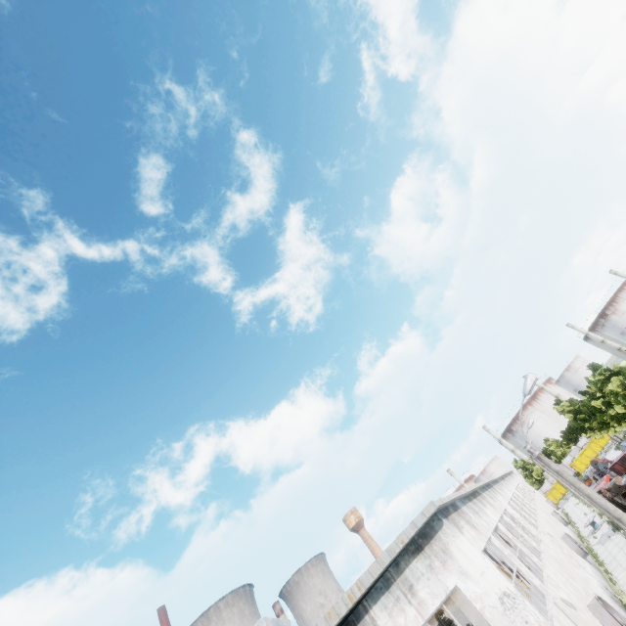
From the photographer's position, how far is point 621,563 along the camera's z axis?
1021 inches

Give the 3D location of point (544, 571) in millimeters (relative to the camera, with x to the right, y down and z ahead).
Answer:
(12044, 13470, 16297)

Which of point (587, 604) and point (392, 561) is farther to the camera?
point (587, 604)

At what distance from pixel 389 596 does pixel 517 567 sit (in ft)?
21.1

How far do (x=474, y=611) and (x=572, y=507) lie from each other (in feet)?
205

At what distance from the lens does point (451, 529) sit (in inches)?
481

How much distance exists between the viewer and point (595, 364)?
35.2 meters

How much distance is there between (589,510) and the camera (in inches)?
1806

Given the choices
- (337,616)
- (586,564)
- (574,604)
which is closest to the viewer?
(337,616)

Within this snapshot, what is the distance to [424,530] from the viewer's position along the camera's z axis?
12.7 meters

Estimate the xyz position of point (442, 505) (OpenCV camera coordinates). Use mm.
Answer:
(5409, 8021, 13062)

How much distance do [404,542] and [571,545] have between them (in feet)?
91.0

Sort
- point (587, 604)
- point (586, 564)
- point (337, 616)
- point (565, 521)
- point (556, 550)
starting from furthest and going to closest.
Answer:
1. point (565, 521)
2. point (586, 564)
3. point (556, 550)
4. point (587, 604)
5. point (337, 616)

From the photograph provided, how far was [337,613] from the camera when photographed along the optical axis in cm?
1267

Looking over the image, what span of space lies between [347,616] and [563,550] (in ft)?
74.6

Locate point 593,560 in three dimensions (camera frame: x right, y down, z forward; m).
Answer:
(27.38, 24.22, 30.58)

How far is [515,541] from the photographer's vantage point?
1755 centimetres

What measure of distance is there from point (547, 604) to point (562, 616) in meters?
0.52

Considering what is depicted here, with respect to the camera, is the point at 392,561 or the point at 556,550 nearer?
the point at 392,561

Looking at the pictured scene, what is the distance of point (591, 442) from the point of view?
72812mm

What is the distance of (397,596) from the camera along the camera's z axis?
12.4 m

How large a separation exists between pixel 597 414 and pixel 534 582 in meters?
47.1
